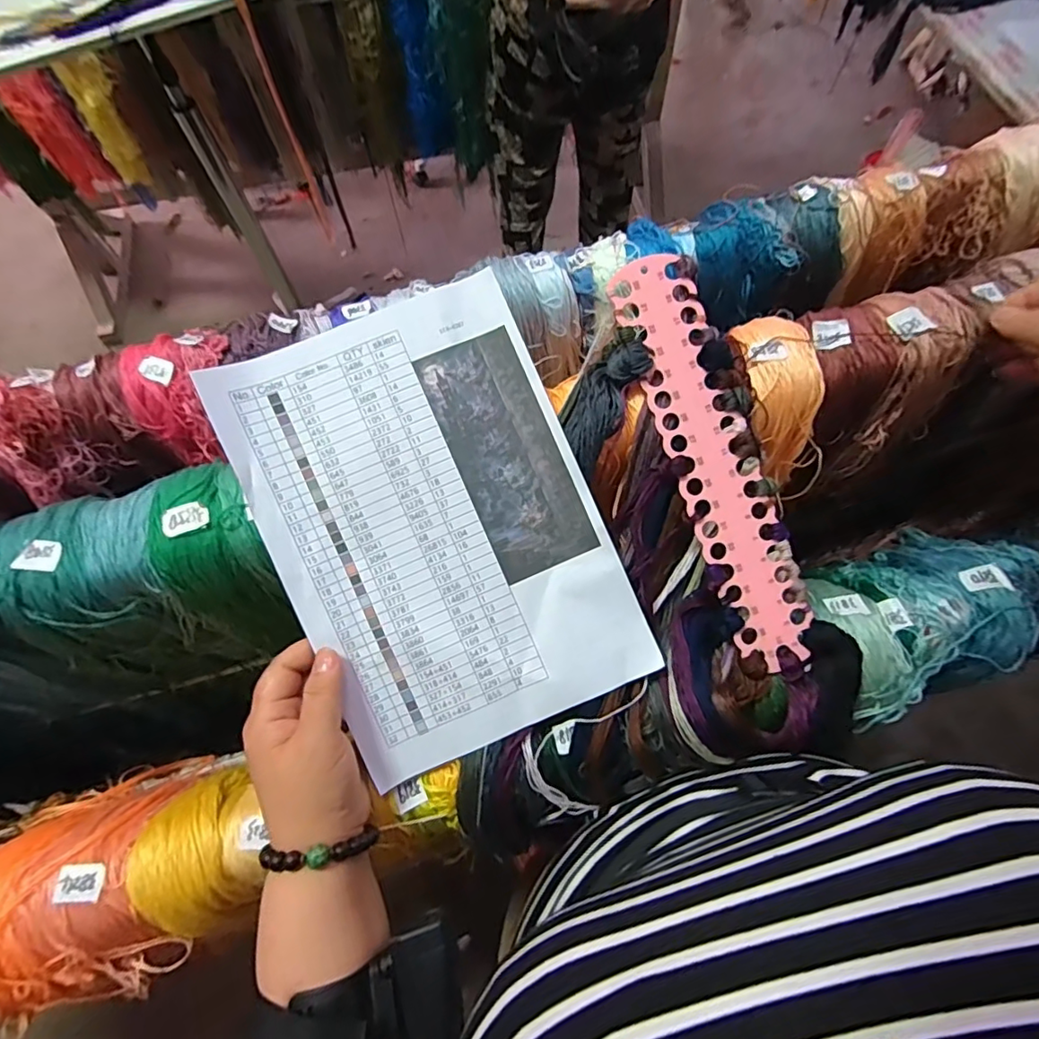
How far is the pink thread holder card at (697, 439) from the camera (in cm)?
37.5
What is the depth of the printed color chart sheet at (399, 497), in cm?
36.3
